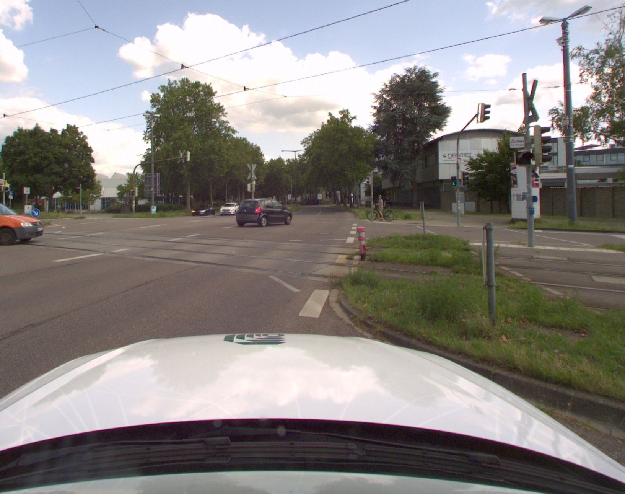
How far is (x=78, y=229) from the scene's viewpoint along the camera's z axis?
775 inches

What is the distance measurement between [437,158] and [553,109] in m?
20.4

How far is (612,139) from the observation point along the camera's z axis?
27910 mm

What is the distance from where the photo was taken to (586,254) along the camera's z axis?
11.1 meters

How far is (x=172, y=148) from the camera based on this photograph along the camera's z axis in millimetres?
41650

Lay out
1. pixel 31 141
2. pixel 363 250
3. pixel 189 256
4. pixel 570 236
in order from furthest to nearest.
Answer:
1. pixel 31 141
2. pixel 570 236
3. pixel 363 250
4. pixel 189 256

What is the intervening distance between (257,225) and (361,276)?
14332 millimetres

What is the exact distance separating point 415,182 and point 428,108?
9.64m

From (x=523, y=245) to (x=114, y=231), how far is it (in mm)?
17297

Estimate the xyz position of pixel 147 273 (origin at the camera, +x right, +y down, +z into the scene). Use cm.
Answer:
(-337, 56, 724)

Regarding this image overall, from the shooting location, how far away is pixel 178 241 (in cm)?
1355

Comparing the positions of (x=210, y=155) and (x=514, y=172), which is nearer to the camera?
(x=514, y=172)

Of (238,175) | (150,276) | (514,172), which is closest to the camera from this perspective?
(150,276)

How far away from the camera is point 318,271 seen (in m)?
8.08

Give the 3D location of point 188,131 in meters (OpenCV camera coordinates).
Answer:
(-15.37, -13.90, 42.44)

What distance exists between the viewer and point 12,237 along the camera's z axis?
11.9 m

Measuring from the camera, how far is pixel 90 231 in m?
18.0

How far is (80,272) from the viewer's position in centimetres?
719

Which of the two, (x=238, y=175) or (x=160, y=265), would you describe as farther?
(x=238, y=175)

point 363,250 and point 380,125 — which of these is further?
point 380,125

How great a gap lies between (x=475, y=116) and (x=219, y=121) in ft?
123

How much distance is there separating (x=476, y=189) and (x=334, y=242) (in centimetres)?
2882

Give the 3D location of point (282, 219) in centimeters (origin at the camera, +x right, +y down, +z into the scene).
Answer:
(-193, -161, 2216)
